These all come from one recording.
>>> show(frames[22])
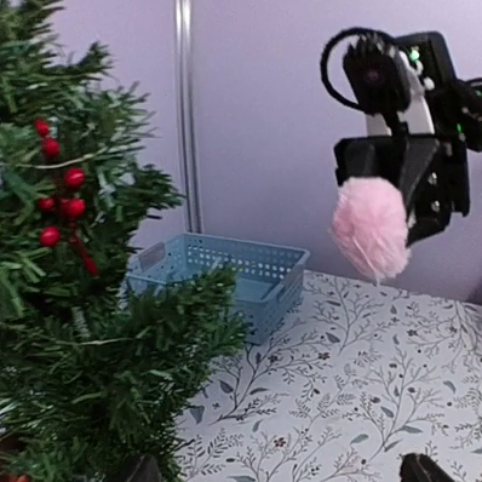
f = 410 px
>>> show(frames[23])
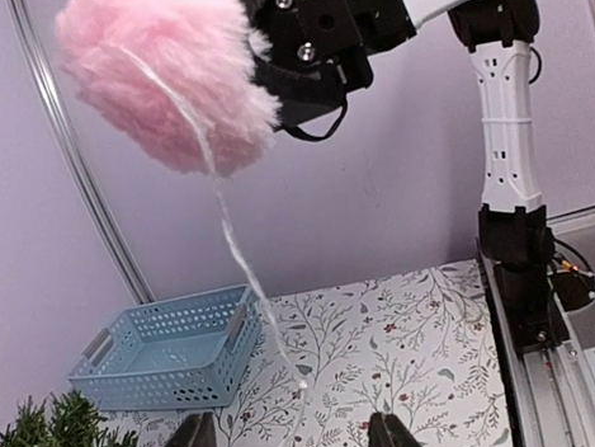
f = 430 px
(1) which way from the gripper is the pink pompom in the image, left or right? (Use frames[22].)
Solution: Right.
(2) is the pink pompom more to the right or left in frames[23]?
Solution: Left.
